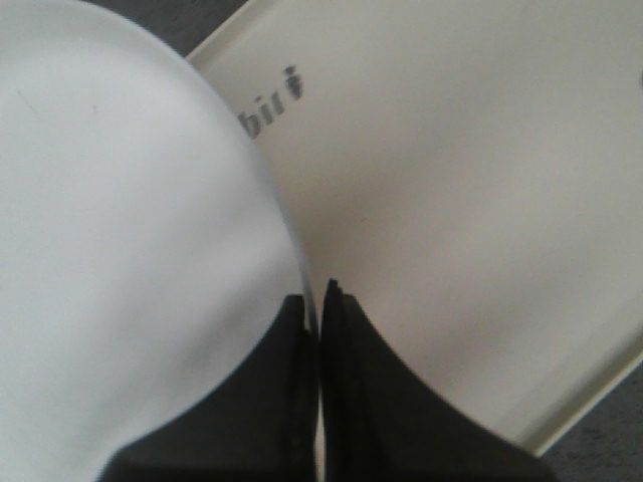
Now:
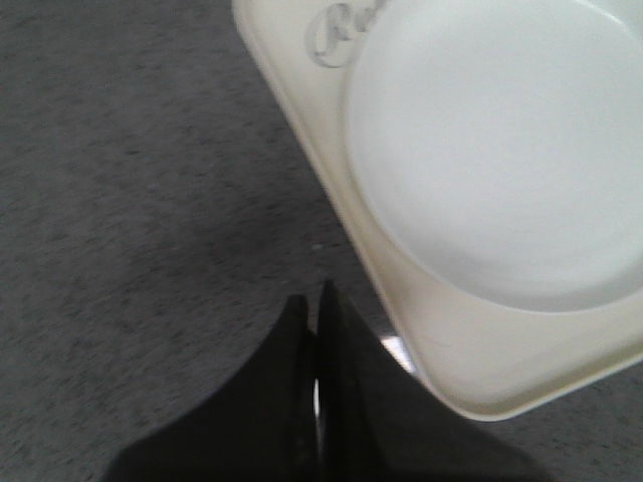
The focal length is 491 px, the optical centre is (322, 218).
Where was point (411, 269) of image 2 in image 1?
hidden
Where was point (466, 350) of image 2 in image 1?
hidden
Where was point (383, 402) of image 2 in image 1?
on the gripper
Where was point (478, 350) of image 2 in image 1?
hidden
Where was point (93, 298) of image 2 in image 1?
out of view
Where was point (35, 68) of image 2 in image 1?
out of view
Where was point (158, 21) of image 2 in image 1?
hidden
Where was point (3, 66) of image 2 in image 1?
out of view
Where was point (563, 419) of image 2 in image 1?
out of view
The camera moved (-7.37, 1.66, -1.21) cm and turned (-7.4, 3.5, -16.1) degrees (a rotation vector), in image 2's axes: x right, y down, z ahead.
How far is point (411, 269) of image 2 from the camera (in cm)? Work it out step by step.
Match in image 1: hidden, so can't triangulate
Depth ≈ 25.8 cm
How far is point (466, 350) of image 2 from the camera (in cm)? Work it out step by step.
Match in image 1: hidden, so can't triangulate
Depth ≈ 25.4 cm
